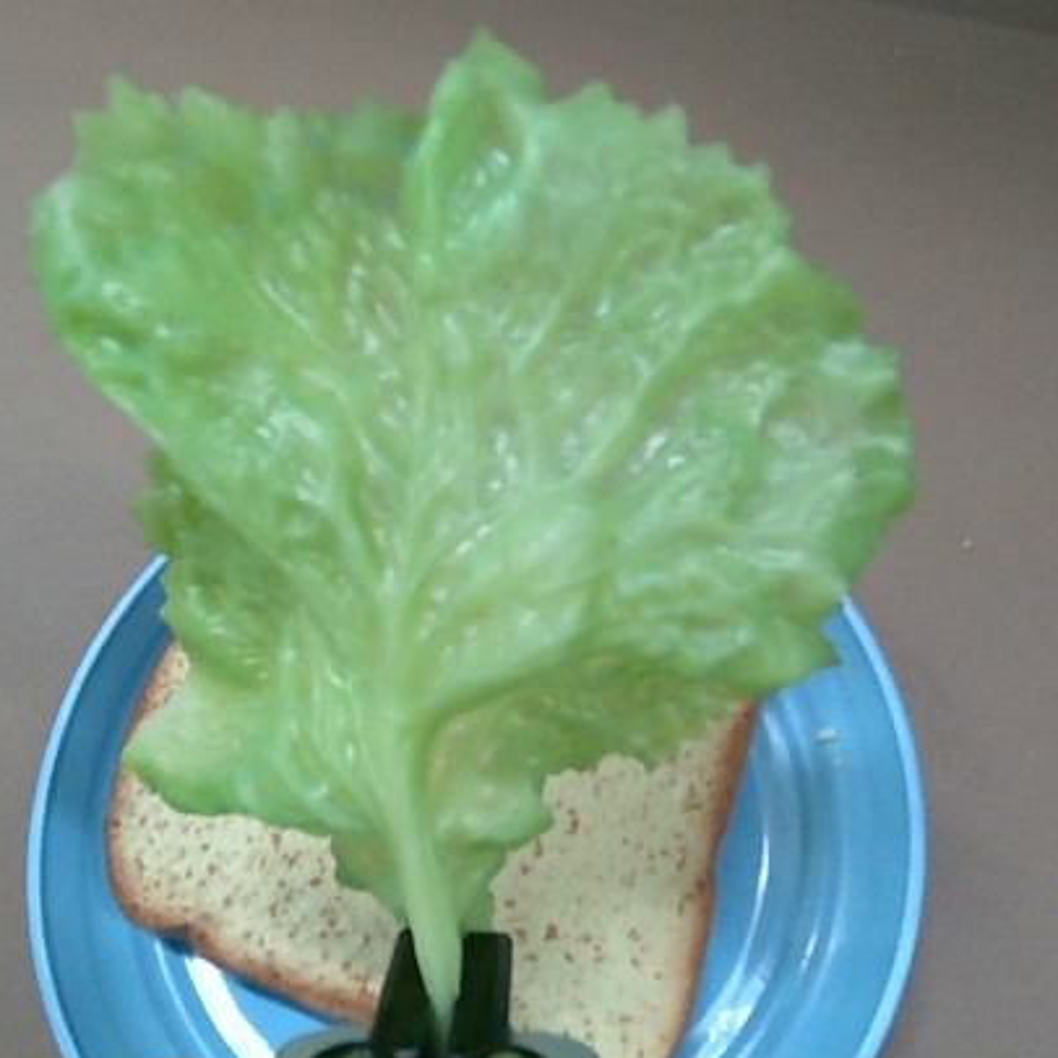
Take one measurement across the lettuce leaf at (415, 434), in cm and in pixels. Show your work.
Actual span ≈ 11.3 cm
Edges: (107, 100), (692, 734)
Span in pixels = √((692 - 107)² + (734 - 100)²) = 863 px
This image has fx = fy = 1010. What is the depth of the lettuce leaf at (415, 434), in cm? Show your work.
Depth = focal length × actual span / span in pixels = 1010 × 11.3 / 863 = 13.2 cm
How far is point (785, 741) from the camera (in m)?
0.236
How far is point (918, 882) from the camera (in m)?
0.206
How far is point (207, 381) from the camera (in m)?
0.119
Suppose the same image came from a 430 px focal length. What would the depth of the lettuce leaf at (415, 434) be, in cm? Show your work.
Depth = focal length × actual span / span in pixels = 430 × 11.3 / 863 = 5.6 cm
